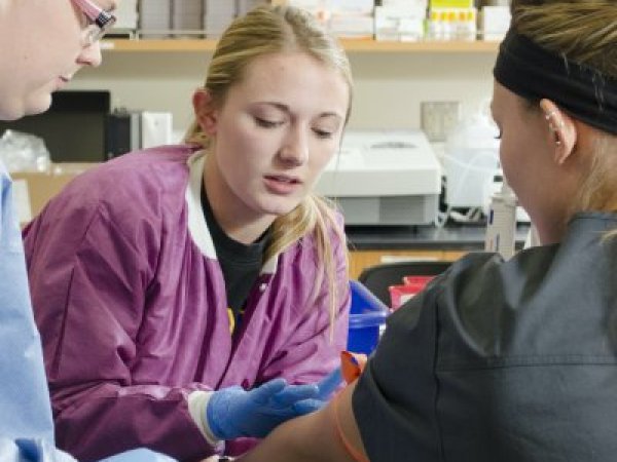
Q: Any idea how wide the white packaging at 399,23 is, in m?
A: 0.12
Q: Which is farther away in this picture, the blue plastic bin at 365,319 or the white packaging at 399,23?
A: white packaging
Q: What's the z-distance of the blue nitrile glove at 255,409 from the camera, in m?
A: 2.53
